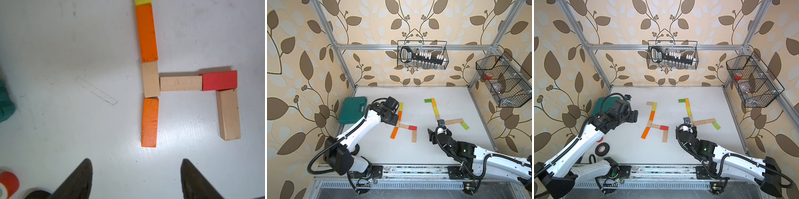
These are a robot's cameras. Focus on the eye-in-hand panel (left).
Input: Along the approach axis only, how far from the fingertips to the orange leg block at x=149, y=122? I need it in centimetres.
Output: 12.5 centimetres along the approach axis.
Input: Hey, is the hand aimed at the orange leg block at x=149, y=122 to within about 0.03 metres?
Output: no
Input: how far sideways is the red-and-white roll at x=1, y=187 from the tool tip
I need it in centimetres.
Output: 26.5 centimetres left to line up with the red-and-white roll at x=1, y=187.
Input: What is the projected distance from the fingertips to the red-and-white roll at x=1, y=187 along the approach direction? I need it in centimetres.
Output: About 8.1 centimetres, forward only.
